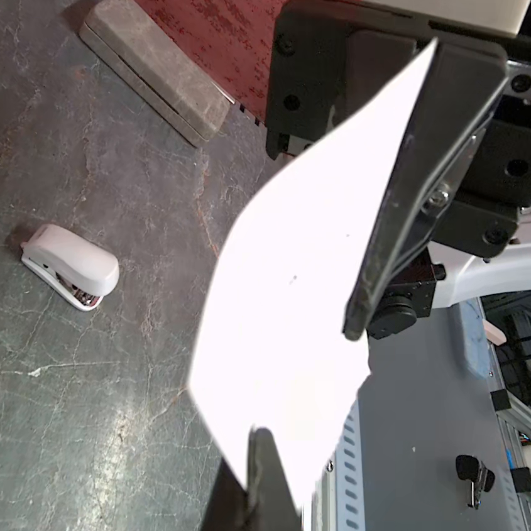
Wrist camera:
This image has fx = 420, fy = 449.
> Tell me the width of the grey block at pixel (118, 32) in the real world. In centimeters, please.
About 7 centimeters.
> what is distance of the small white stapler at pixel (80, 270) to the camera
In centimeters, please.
The camera is 27 centimeters from the small white stapler at pixel (80, 270).
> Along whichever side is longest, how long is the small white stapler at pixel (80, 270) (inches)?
I make the small white stapler at pixel (80, 270) about 2 inches.
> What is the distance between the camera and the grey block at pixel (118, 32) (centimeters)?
It's roughly 41 centimeters from the lens.
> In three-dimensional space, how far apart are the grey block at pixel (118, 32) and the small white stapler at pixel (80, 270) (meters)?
Roughly 0.24 meters in a straight line.
